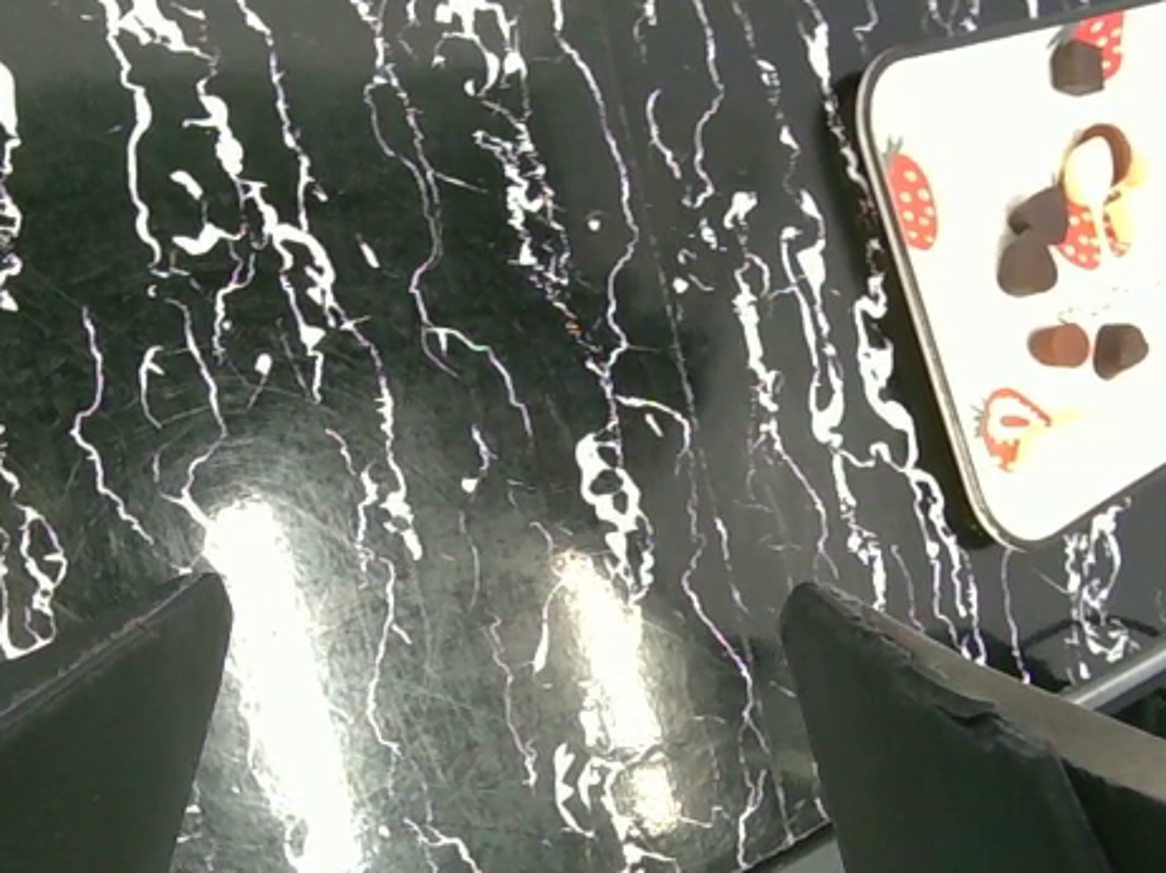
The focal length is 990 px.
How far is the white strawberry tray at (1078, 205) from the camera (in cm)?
56.9
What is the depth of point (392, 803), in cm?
36.4
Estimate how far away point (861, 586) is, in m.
0.474
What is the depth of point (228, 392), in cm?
34.7
